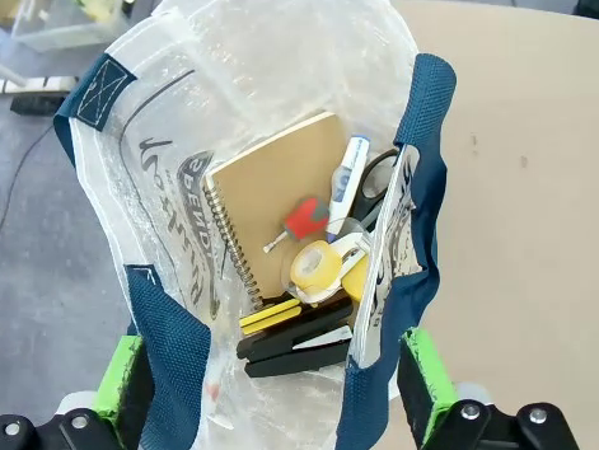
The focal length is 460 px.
* **the spot at (41, 191) rearward offset from the brown notebook @ (275, 198):** 107.2 cm
* **the spot at (522, 141) camera depth:** 44.3 cm
* **less depth (the spot at (509, 326) vs the spot at (99, 237)):** the spot at (509, 326)
* **depth at the spot at (581, 390):** 40.2 cm
* **nearest to cam (the spot at (481, 151)|the spot at (9, 150)):** the spot at (481, 151)
* **3D distance between the spot at (481, 151) and the brown notebook @ (275, 198):** 21.9 cm
